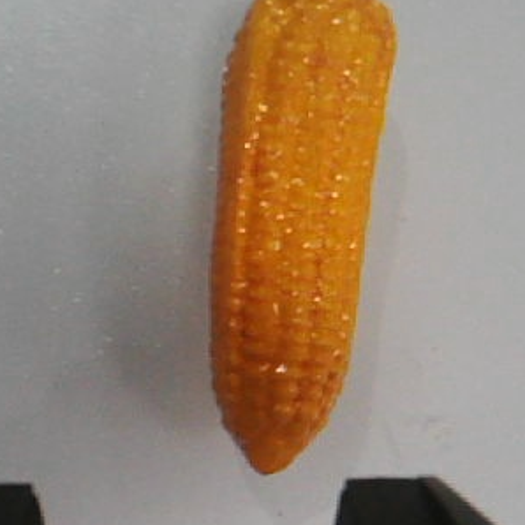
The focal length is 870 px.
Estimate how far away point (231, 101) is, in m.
0.24
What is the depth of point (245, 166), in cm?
22.5
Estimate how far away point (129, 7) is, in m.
0.27
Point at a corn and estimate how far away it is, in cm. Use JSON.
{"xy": [309, 69], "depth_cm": 22.6}
